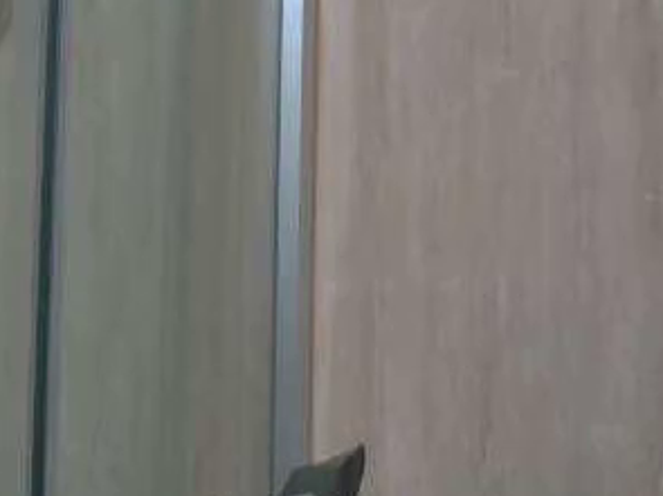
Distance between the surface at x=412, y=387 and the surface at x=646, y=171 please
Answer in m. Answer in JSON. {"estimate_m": 0.293}
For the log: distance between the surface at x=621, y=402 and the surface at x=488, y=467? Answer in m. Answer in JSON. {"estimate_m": 0.142}
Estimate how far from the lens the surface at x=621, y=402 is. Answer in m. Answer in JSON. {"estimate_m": 0.678}
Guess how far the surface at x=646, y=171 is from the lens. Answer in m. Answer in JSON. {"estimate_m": 0.695}
